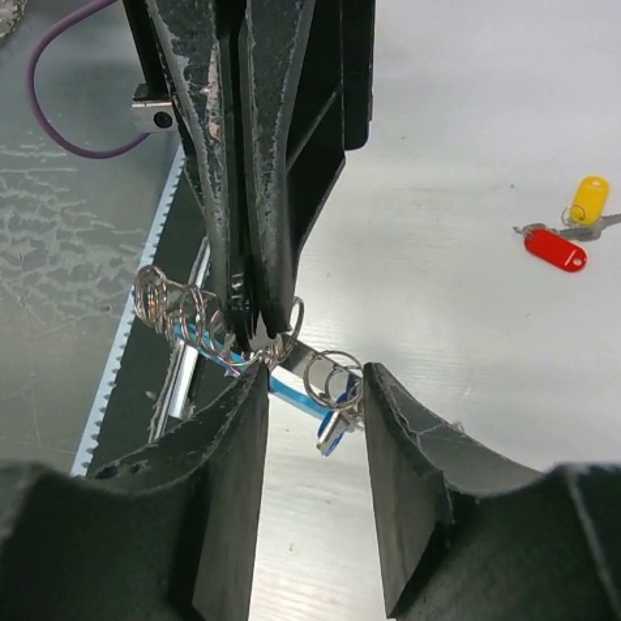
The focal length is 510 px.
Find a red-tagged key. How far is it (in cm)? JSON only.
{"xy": [542, 242], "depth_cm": 39.5}
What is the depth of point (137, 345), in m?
0.427
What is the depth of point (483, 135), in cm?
44.9
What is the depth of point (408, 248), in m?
0.420
